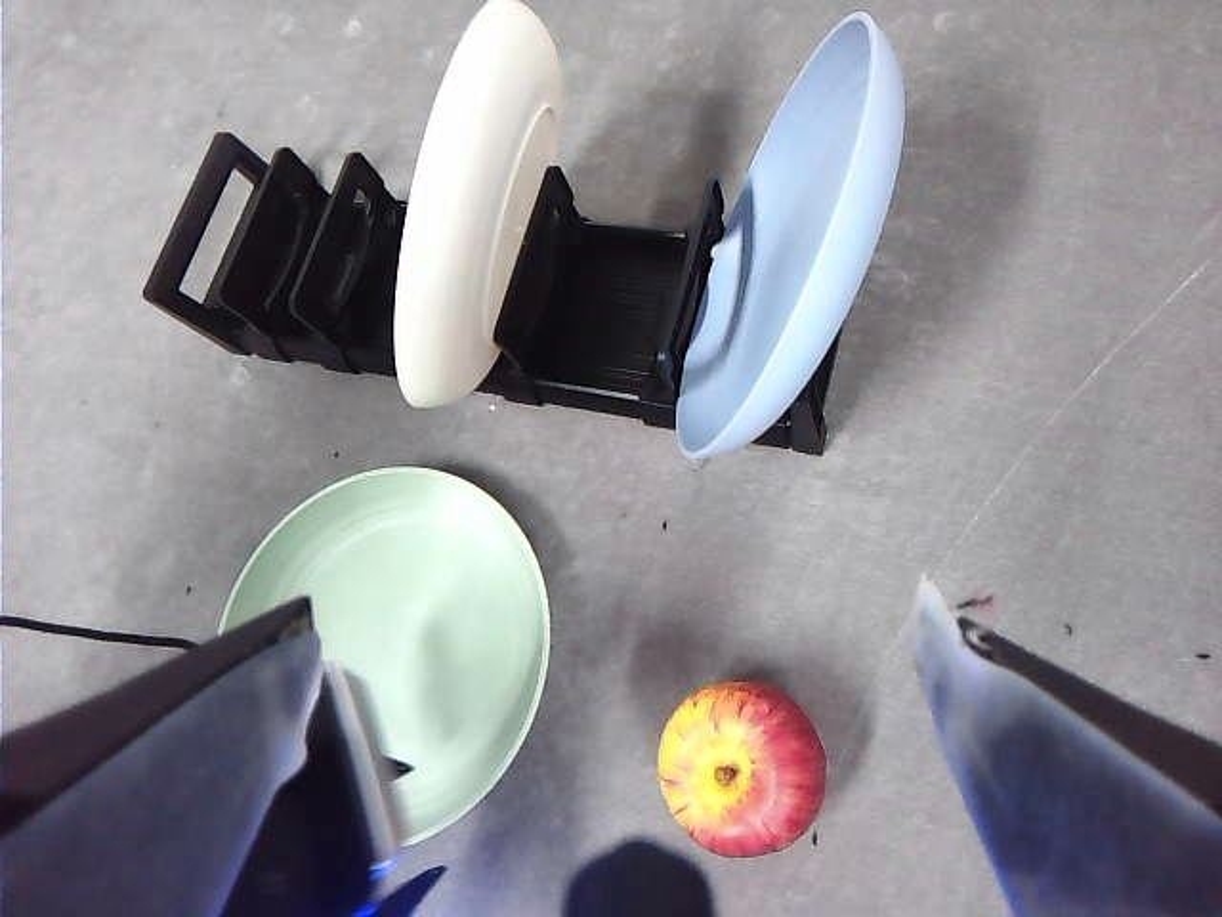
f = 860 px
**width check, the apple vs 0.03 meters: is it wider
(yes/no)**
Yes.

